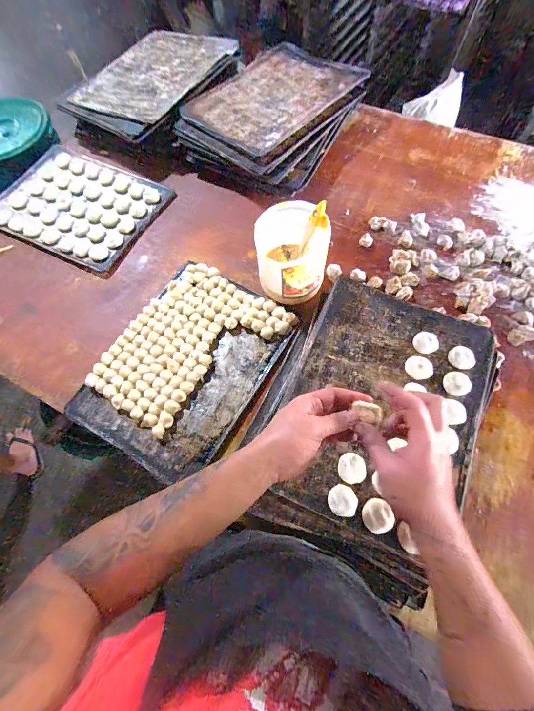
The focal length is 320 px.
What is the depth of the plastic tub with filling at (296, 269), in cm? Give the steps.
Edges: (293, 200), (293, 305)
True size ≈ 22.4 cm
Size in the image = 305 − 200 = 105 px
Depth = focal length × true size ÷ size in the image = 320 × 22.4 ÷ 105 = 68.3 cm
